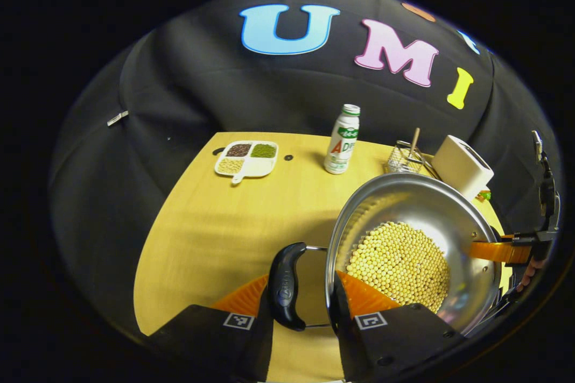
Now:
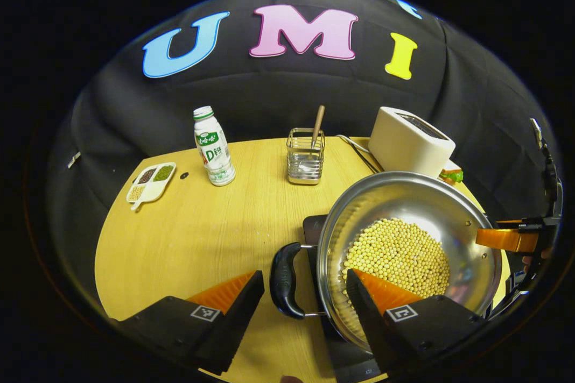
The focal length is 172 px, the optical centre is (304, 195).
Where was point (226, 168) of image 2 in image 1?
[347, 160]
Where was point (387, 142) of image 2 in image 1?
[448, 163]
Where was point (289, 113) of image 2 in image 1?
[373, 122]
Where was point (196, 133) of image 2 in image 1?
[343, 125]
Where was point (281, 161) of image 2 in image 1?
[377, 163]
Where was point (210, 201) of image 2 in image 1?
[331, 187]
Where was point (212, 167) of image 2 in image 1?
[341, 157]
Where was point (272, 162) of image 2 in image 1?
[370, 162]
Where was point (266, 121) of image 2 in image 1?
hidden
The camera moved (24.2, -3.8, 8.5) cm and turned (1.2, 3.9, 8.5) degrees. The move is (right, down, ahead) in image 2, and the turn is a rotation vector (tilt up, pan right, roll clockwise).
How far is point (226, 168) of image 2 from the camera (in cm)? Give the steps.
Same point in image 1: (347, 160)
Lens distortion: too large to triangulate
Depth by eye ≈ 35.9 cm
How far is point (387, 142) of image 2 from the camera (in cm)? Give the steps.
Same point in image 1: (448, 163)
Lens distortion: too large to triangulate
Depth by eye ≈ 38.9 cm
